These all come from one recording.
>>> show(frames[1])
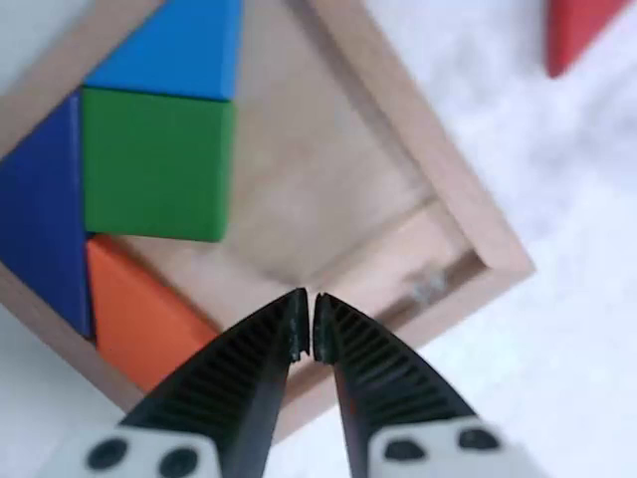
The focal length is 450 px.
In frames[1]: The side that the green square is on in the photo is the left.
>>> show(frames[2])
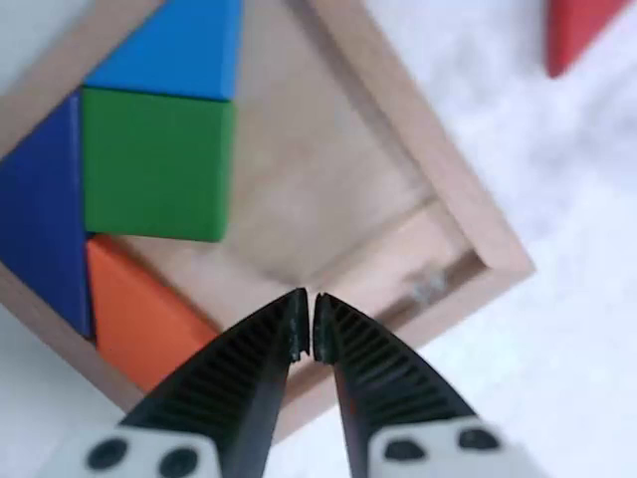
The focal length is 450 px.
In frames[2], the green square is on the left.
